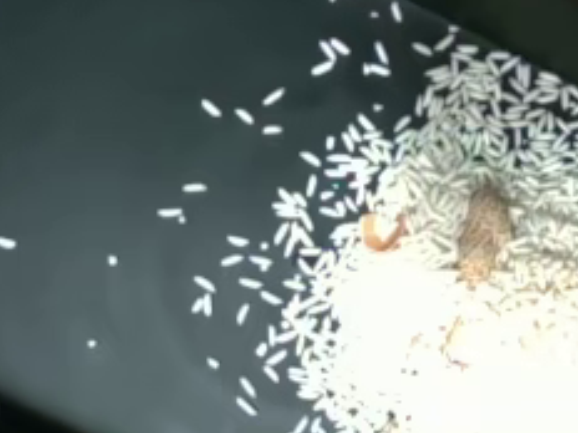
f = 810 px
Operator: distance the surface at x=352, y=367 and the surface at x=312, y=416
Robot: The surface at x=312, y=416 lies at a distance from the surface at x=352, y=367 of about 0.8 in.
Operator: Could you estimate how far the surface at x=534, y=123 is from the camera?
Robot: Relative to the camera, the surface at x=534, y=123 sits at a depth of 9.1 in.
Operator: Please report the distance between the lens and the surface at x=312, y=416.
Robot: The picture puts the surface at x=312, y=416 at a depth of 9.5 in.
